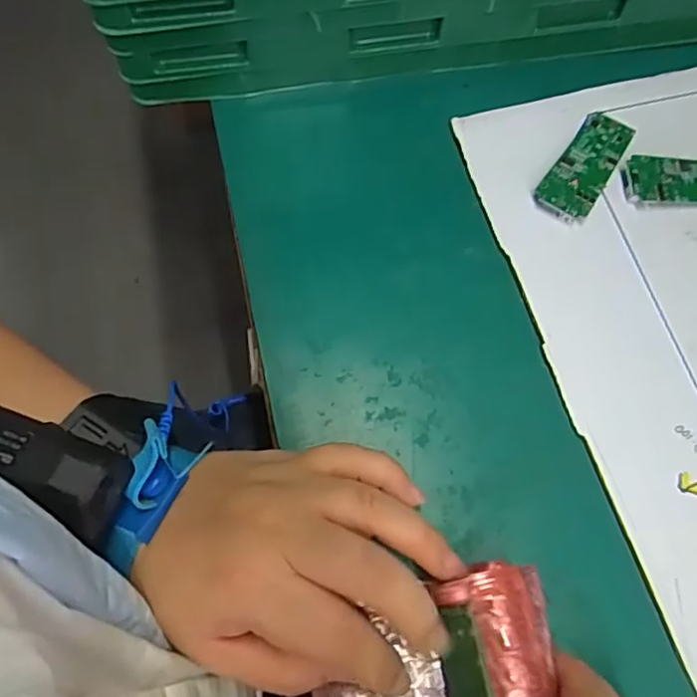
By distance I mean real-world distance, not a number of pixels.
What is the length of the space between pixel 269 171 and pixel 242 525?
10.08 inches

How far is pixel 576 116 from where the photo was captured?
333 mm

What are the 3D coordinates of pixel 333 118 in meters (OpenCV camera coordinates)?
(-0.009, -0.139, 0.372)

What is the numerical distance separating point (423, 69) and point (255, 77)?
95mm

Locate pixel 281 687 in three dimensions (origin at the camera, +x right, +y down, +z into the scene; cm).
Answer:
(-2.5, 12.4, 22.5)

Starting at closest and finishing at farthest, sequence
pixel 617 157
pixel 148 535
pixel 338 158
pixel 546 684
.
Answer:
pixel 546 684 → pixel 148 535 → pixel 617 157 → pixel 338 158

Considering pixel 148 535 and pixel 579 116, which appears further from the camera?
pixel 579 116

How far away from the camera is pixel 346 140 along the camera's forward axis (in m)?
0.388

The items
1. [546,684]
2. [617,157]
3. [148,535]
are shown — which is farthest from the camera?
[617,157]

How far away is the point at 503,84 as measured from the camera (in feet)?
1.189

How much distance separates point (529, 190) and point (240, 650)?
0.250 m

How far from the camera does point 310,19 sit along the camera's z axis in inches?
12.07

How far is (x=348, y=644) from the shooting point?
0.209m

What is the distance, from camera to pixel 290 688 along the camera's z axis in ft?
0.739

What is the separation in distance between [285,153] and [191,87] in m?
0.076

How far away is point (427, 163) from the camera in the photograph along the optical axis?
15.88 inches

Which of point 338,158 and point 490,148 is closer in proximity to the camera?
point 490,148

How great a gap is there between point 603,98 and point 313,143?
0.170 metres

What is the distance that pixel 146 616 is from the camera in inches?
8.63

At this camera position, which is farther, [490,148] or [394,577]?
[490,148]

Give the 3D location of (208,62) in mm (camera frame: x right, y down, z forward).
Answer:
(-73, -150, 322)

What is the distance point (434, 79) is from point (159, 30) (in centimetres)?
15.1

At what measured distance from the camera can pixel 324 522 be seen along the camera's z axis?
0.712ft
